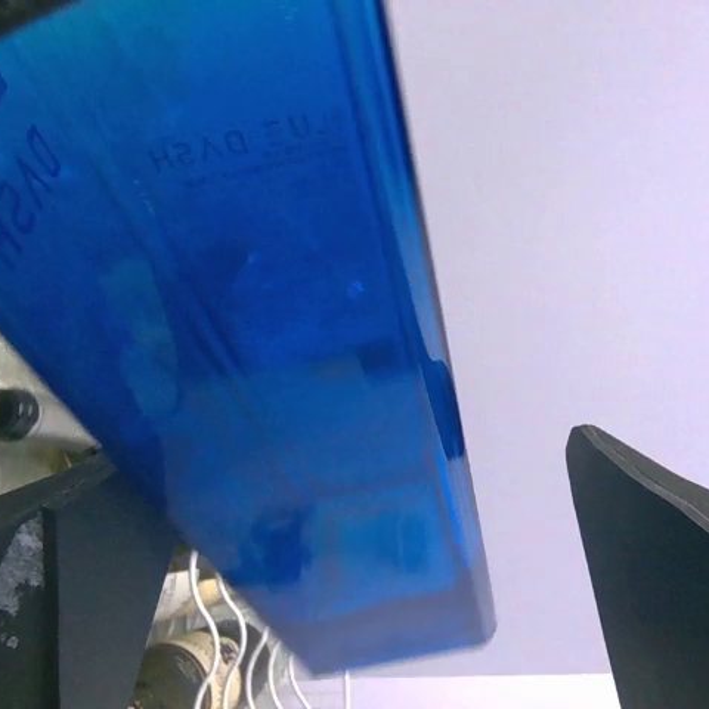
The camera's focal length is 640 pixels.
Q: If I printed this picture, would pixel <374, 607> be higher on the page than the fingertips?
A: No
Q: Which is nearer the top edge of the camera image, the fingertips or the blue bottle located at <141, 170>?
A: The blue bottle located at <141, 170>
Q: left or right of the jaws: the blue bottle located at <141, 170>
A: Left!
